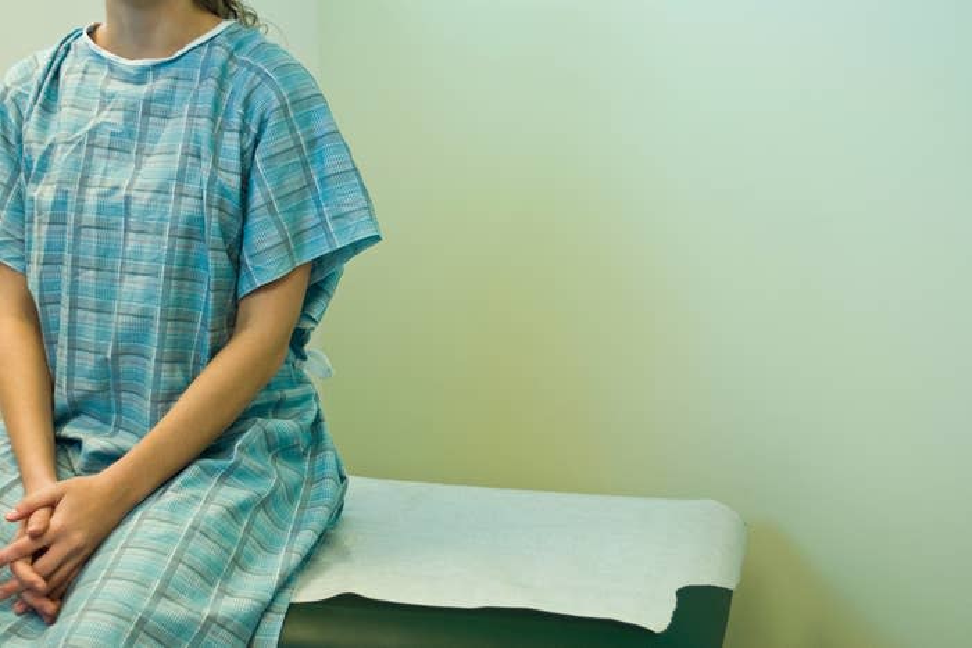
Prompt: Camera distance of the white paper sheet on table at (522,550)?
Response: Roughly 2.47 meters

